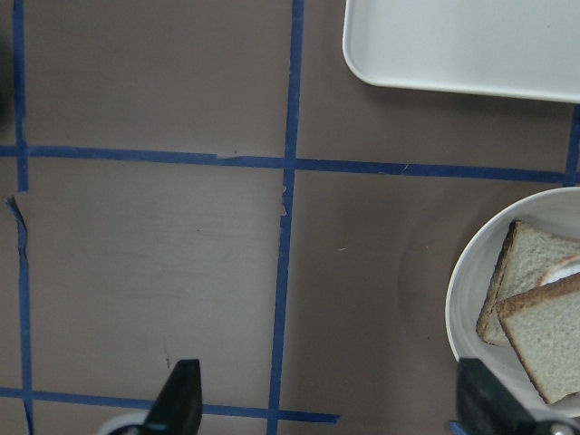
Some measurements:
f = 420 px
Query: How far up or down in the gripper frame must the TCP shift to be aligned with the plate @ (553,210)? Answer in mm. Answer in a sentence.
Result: In the tool frame, the plate @ (553,210)'s up/down displacement from the approach line is 46 mm up.
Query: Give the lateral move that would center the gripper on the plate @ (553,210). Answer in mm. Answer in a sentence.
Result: I need to move sideways to line up with the plate @ (553,210), and the move is 193 mm to the right.
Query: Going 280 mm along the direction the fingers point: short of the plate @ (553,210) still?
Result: no
